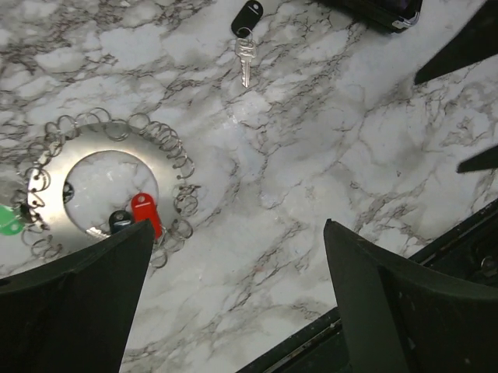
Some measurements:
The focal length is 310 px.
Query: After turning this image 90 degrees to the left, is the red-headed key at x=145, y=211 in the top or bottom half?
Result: bottom
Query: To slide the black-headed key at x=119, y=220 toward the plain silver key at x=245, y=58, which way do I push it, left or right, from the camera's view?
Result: right
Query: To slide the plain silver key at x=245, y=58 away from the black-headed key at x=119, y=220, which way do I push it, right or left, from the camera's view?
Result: right
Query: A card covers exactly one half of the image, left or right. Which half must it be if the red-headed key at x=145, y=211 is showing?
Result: right
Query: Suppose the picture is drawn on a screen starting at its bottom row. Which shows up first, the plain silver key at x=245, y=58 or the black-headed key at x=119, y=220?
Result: the black-headed key
